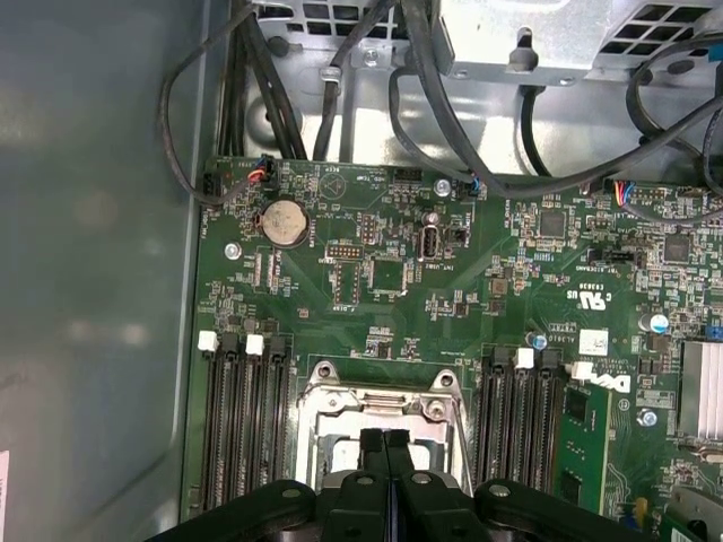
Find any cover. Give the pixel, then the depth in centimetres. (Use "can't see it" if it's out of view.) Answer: [384, 390], 20 centimetres
